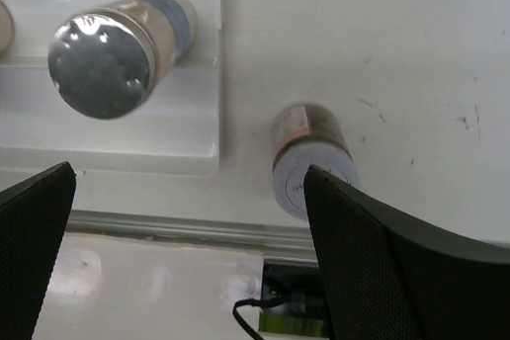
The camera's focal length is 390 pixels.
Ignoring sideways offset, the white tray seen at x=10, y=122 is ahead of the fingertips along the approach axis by 18.0 cm.
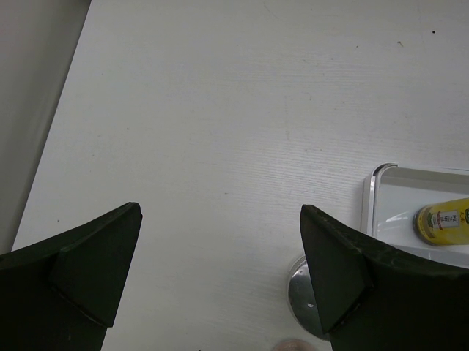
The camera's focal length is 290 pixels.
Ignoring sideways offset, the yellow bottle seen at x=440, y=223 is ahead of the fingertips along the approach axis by 5.4 cm.
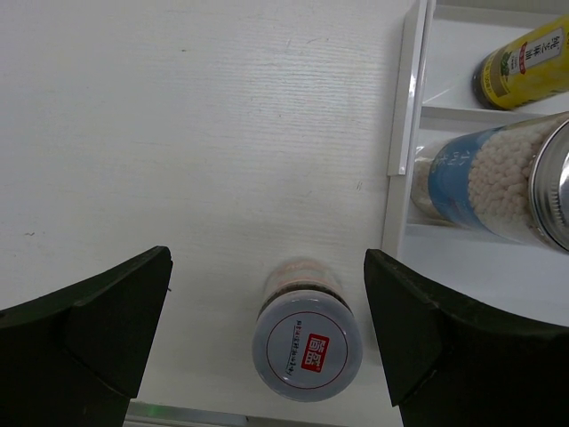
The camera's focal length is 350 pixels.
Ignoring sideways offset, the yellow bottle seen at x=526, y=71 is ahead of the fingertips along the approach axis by 11.2 cm.
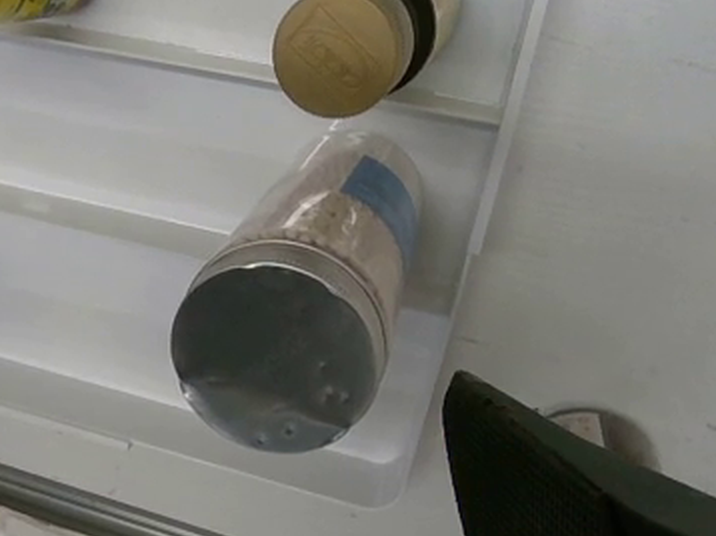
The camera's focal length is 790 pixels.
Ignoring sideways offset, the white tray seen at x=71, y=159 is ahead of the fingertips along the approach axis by 20.3 cm.
